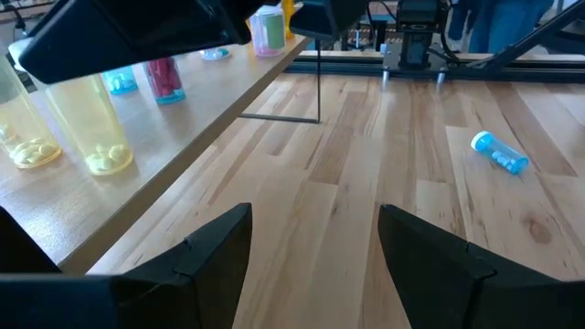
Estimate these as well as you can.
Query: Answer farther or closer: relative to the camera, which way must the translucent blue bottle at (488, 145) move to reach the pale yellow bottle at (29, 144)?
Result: Closer
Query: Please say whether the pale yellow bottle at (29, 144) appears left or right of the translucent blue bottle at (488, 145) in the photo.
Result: Left
